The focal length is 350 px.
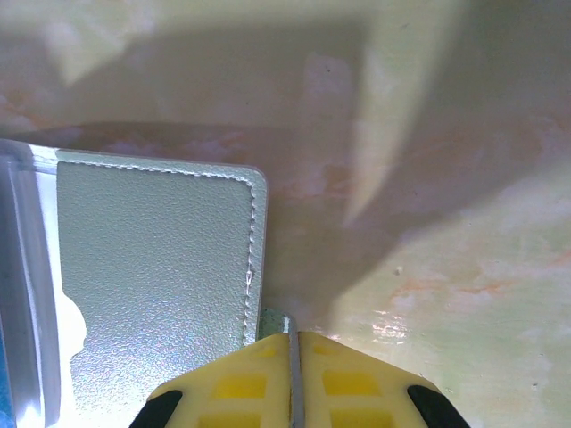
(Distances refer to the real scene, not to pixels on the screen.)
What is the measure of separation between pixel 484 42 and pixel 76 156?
0.109 m

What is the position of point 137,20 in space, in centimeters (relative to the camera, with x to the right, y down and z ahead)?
(-4.0, -5.2, 9.2)

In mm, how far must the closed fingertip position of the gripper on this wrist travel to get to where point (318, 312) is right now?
17

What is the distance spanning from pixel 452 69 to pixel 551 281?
0.214ft

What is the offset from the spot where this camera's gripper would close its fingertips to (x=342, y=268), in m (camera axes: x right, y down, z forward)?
(0.014, -0.020, 0.010)

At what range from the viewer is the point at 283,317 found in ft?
0.349

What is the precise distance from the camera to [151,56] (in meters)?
0.094

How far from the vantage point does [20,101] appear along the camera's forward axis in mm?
101

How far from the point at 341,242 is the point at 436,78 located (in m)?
0.050

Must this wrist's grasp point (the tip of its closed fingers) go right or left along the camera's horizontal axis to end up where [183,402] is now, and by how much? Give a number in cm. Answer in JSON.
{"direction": "left", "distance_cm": 2.0}

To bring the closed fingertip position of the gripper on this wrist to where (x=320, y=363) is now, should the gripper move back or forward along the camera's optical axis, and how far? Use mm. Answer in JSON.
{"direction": "back", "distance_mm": 20}

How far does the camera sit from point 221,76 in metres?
0.094

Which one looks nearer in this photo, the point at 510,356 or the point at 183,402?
the point at 183,402

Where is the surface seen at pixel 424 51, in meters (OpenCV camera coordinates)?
(0.034, -0.041, 0.087)

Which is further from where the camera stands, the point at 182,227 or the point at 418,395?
the point at 182,227

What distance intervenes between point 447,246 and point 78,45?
117 millimetres

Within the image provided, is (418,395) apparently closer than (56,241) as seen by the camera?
Yes

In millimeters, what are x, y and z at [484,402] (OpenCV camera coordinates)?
(62, 59, 108)

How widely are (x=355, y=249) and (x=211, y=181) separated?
0.045 m

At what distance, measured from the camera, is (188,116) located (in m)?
0.097

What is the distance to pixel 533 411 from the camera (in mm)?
107

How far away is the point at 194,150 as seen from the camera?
99 millimetres

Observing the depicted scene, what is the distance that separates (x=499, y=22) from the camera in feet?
0.276

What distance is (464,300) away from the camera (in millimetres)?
101

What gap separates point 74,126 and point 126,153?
17 mm
